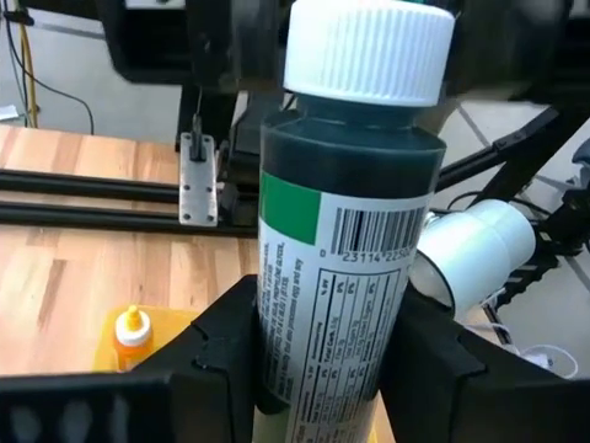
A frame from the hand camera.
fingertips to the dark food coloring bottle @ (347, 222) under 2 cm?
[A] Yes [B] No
[B]
